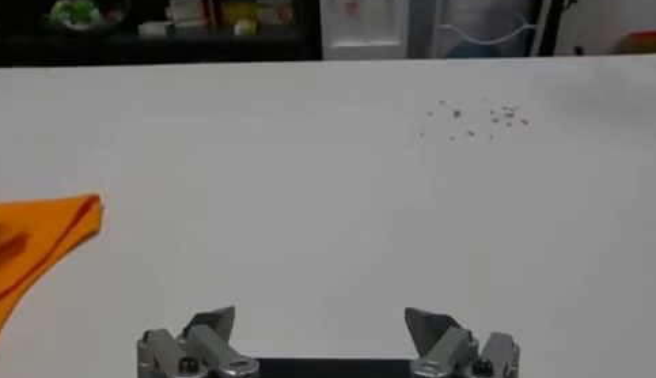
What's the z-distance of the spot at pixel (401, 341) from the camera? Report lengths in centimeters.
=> 28.4 centimeters
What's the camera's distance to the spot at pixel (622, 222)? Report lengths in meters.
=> 0.360 meters
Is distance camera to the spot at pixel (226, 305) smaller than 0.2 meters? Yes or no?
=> no
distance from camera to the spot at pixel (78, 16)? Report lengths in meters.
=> 1.773 meters
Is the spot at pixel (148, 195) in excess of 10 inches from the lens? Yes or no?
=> yes
